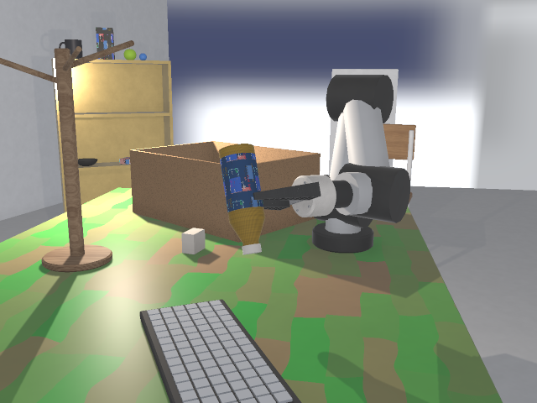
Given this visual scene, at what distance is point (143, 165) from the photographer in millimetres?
1366

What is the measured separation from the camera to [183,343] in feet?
2.260

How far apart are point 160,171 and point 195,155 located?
9.90 inches

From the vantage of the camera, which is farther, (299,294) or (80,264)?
(80,264)

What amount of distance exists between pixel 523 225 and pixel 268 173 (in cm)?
356.6

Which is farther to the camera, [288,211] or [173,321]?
[288,211]

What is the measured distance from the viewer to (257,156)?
149.8 centimetres

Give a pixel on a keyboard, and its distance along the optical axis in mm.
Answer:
[211, 357], 656 mm

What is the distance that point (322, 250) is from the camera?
112.6 cm

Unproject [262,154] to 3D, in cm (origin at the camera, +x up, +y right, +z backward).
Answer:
(13.3, -1.8, -148.4)

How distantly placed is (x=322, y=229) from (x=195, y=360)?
56.5cm

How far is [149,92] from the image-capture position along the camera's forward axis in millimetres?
3194

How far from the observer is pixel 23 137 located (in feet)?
14.201

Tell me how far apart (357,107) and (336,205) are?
0.254 meters

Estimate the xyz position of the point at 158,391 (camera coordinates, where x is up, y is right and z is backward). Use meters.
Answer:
(-0.219, -0.127, -0.612)

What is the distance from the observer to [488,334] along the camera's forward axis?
235.7cm

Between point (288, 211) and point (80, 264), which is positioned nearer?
point (80, 264)

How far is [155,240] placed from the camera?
1187 mm
